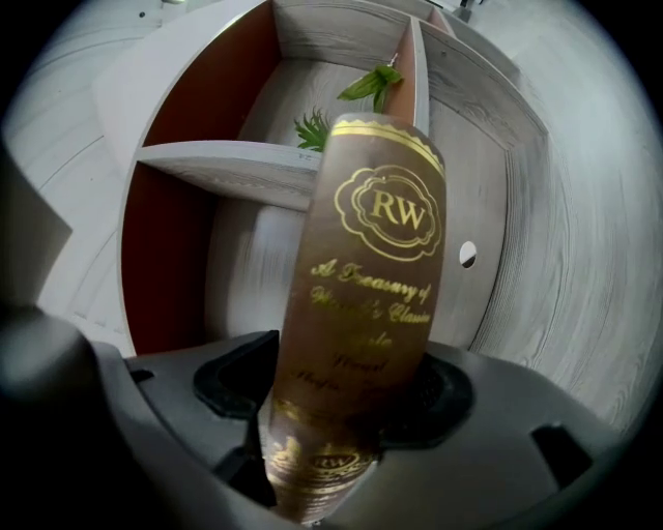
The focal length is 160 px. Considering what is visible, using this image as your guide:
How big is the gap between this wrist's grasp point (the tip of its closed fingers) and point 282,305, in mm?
128

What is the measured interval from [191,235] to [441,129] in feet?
1.47

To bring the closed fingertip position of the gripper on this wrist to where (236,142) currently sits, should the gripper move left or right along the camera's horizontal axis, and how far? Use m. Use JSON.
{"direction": "left", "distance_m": 0.047}

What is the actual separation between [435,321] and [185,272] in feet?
1.32

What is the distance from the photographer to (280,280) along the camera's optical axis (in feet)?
0.70

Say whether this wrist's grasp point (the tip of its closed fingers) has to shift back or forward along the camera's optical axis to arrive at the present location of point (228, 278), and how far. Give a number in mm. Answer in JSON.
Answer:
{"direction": "forward", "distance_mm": 100}

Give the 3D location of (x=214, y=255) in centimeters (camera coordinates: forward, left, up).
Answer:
(20.1, 17.0, 0.5)

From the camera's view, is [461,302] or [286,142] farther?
[461,302]

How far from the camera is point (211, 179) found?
113 millimetres

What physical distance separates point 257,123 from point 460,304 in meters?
0.48

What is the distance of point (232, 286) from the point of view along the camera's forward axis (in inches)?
8.20

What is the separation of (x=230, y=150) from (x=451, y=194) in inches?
12.34

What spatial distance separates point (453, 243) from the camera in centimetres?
22.9

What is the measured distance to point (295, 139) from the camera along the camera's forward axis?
19.3cm

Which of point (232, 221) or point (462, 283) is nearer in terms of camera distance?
point (232, 221)

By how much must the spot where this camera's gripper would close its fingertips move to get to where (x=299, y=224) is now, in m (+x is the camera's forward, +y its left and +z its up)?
(0.101, 0.034, 0.100)

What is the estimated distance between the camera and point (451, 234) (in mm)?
228

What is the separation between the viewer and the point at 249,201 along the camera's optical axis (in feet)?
0.65

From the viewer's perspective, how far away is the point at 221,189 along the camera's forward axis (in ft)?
0.50

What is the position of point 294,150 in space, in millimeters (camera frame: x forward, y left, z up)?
(74, 19, 58)

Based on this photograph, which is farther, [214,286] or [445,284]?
[445,284]

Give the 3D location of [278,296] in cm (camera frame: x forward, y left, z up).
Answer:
(21.6, 7.5, -5.5)

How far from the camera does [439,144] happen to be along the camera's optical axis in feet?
0.69

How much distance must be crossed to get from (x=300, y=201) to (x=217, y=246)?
0.496ft

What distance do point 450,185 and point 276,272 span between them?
1.061 ft
